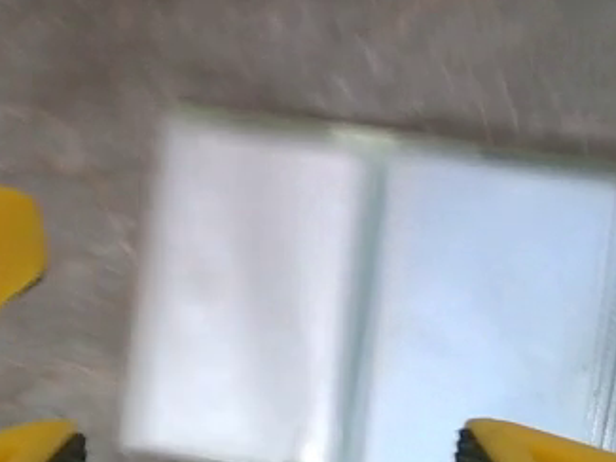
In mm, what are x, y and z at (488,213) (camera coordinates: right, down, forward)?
(44, -5, 185)

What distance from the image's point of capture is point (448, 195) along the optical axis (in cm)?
19.0

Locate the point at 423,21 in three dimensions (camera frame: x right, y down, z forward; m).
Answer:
(0.031, -0.056, 0.196)

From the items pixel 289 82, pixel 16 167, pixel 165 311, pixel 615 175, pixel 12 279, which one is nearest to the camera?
pixel 12 279

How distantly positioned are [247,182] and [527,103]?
0.082 metres

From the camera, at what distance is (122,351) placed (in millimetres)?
258

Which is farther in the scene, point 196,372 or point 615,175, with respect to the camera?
point 196,372

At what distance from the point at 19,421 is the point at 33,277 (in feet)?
0.598

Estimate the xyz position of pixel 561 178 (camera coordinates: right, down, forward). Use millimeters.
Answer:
(61, -13, 181)

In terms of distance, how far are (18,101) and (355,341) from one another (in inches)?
6.28

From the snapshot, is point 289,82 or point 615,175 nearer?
point 615,175

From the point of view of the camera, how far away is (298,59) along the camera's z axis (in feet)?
0.704

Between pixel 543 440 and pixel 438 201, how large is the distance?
10.9cm

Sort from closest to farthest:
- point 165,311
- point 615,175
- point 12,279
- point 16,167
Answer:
point 12,279 < point 615,175 < point 165,311 < point 16,167

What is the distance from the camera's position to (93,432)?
0.269 meters

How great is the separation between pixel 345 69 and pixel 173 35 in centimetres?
6.3

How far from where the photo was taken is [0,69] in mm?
275

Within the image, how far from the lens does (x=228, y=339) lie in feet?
0.746

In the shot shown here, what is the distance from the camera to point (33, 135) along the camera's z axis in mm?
269

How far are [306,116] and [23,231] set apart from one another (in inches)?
4.15

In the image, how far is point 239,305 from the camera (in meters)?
0.224

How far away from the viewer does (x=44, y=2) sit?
0.854 ft
